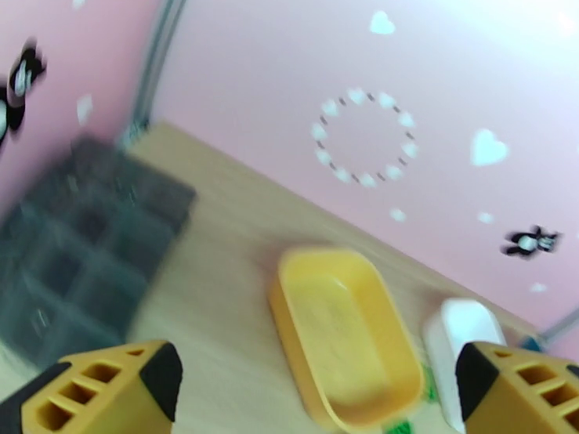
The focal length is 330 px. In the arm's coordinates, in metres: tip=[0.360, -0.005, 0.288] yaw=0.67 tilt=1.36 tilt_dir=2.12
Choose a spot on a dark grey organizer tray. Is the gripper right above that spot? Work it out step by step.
Dark grey organizer tray: at (78, 255)
Where the gripper would land: (184, 430)
Gap right in the picture: about -0.155 m
Gap up in the picture: about 0.128 m
Picture right, in the arm's axes = (cos(yaw), sin(yaw)) = (cos(0.67), sin(0.67)) = (0.784, 0.621)
Picture up, in the arm's axes = (-sin(yaw), cos(yaw)) = (-0.621, 0.784)
Move = gap right * picture right + gap up * picture up = -0.155 * (0.784, 0.621) + 0.128 * (-0.621, 0.784) = (-0.201, 0.004) m
Target = tip + move = (0.360, -0.005) + (-0.201, 0.004) = (0.159, -0.001) m
Distance to move = sqrt((-0.201)^2 + 0.004^2) = 0.201 m
Lined up (within 0.02 m)? 0.201 >= 0.02, so no
